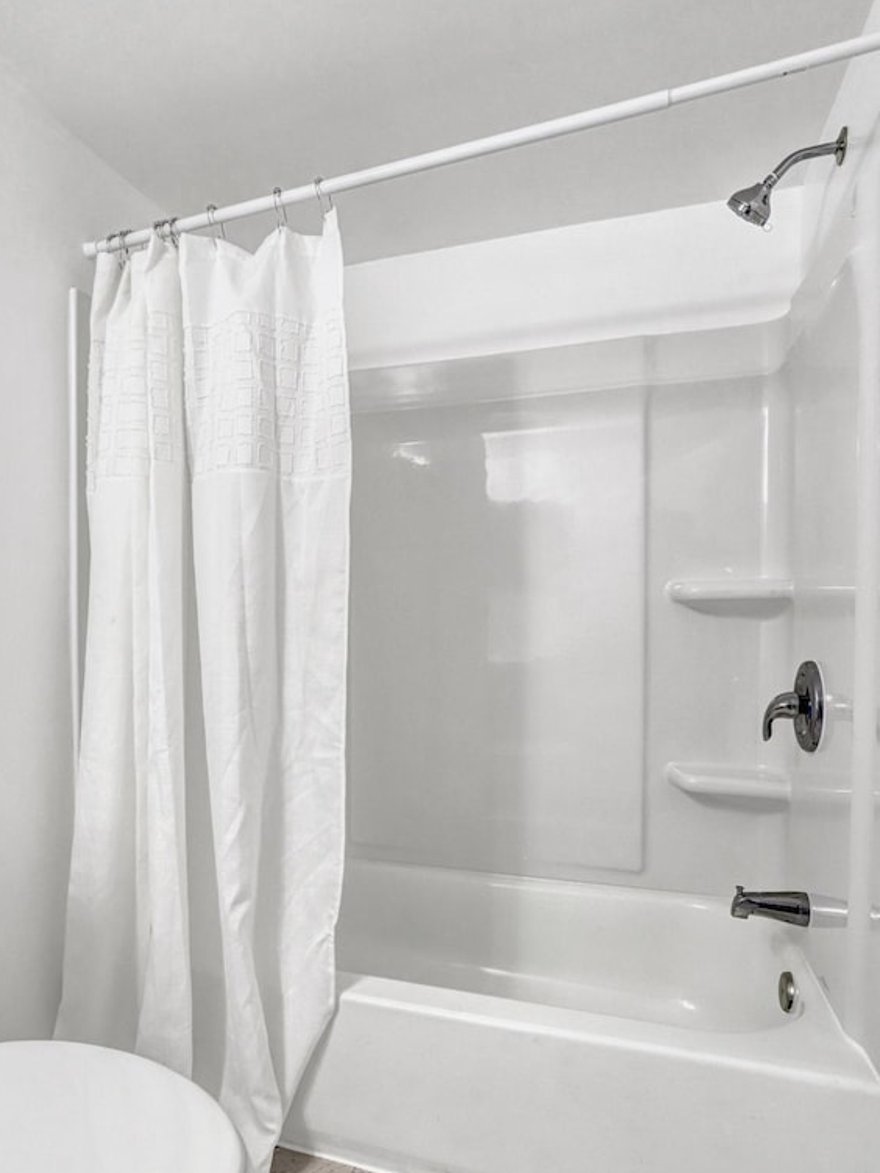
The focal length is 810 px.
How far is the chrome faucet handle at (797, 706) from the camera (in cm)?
164.6
